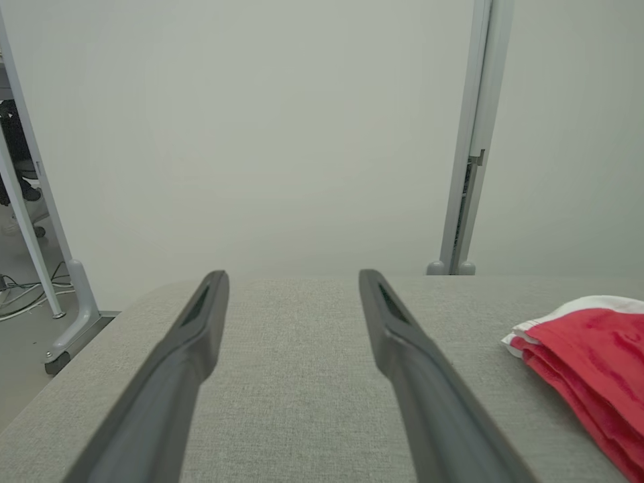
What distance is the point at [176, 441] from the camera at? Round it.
Its depth is about 6 centimeters.
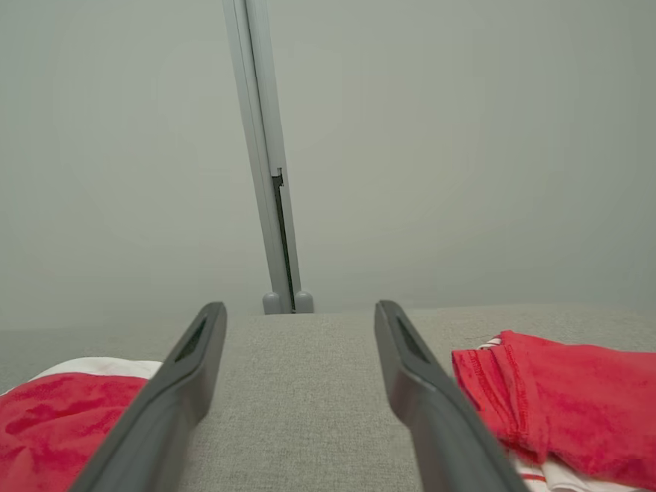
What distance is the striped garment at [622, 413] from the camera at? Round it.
Its depth is about 23 centimeters.
